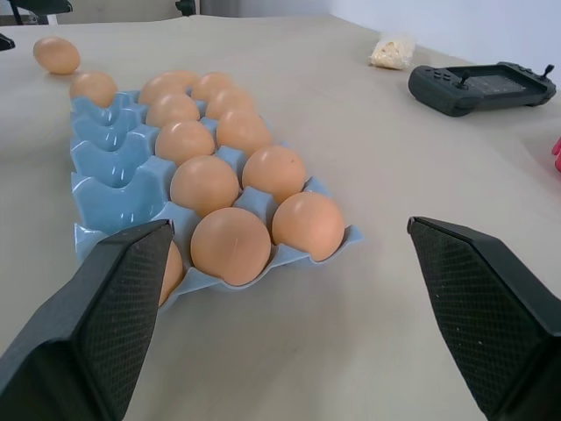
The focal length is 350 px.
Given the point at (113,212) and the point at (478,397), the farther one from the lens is the point at (113,212).
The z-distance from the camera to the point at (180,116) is 26.0 cm.
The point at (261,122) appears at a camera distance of 25.8 cm.
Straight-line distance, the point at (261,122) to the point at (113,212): 12.1 cm.
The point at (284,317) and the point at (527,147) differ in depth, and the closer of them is the point at (284,317).
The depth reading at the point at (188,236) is 18.1 cm.
